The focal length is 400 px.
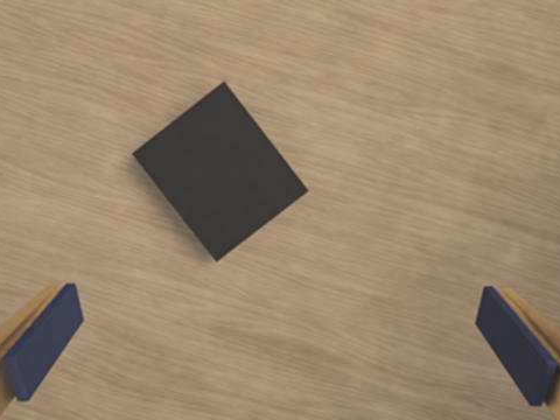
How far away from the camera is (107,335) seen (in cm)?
33.0

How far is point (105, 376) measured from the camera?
33.1 centimetres

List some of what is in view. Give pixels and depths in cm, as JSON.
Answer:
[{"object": "box", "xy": [219, 172], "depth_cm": 30.5}]

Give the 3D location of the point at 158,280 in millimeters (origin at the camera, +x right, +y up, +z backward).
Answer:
(-99, -58, -328)

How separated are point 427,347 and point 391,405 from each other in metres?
0.056

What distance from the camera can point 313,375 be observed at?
0.331 metres

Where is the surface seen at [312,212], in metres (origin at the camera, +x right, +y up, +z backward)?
(0.026, -0.002, -0.327)

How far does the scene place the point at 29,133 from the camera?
325 millimetres

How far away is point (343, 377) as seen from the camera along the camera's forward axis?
331mm

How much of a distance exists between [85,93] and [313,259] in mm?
227

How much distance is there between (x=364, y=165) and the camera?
1.069 ft

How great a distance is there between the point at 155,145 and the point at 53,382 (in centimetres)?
21.3

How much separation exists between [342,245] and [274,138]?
0.102 metres

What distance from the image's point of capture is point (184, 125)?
30.4 cm

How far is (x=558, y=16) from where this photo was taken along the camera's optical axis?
323 mm
